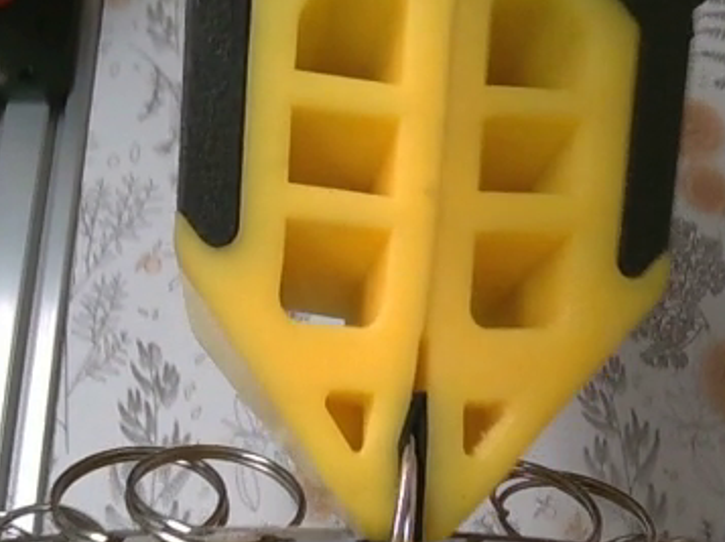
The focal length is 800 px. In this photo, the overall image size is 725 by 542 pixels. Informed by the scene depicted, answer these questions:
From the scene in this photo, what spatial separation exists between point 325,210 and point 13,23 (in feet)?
1.33

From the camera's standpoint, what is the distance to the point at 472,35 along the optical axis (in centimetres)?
7.8

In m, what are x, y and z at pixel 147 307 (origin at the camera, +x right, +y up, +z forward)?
(-0.098, -0.017, 0.361)

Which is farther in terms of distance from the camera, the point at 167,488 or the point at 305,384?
the point at 167,488

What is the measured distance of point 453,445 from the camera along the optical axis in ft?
0.26

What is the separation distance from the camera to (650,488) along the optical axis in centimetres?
33.9

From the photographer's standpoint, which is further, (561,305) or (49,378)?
(49,378)

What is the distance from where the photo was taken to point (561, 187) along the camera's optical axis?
0.08 metres

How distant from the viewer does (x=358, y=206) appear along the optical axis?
0.254 ft

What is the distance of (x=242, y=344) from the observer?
7.7 centimetres

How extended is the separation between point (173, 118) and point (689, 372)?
283mm

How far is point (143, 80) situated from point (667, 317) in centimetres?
29.2

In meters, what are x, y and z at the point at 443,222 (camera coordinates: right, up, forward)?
(0.008, 0.005, 0.079)

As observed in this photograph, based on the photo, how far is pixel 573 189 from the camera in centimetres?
8.1

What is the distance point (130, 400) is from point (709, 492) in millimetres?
254

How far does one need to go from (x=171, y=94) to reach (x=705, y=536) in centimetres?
33.2

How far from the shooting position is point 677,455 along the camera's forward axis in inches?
13.64

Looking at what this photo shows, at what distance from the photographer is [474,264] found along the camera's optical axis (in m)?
0.09

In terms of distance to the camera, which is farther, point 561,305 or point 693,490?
point 693,490

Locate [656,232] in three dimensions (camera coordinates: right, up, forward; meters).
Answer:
(0.030, 0.004, 0.082)

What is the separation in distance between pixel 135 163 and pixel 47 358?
107mm
